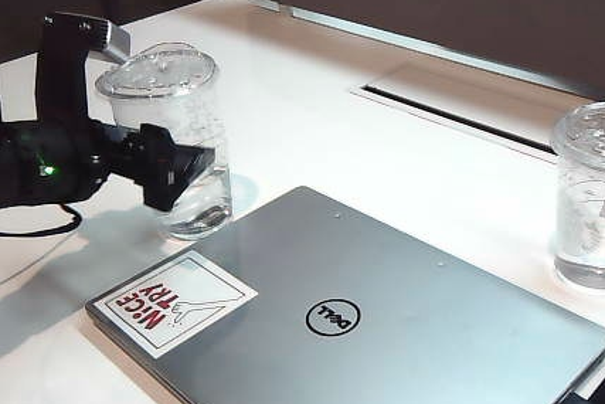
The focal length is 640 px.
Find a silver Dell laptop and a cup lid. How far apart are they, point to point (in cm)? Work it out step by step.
Silver Dell laptop: at (379, 373), depth: about 42.5 cm
Cup lid: at (173, 68), depth: about 51.7 cm
Offset across the image: about 28.4 cm
Depth offset = 51.7 - 42.5 = 9.2 cm
Total distance = sqrt(offset across the image^2 + depth offset^2) = sqrt(28.4^2 + 9.2^2) = 29.9 cm
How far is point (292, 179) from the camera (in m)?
0.668
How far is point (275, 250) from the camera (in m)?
0.538
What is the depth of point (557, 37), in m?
0.756
